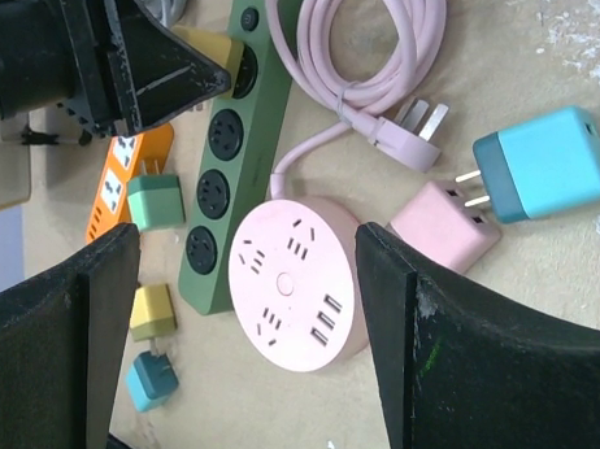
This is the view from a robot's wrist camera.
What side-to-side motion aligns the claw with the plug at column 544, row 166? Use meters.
0.124 m right
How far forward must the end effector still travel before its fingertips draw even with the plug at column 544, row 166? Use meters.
approx. 0.056 m
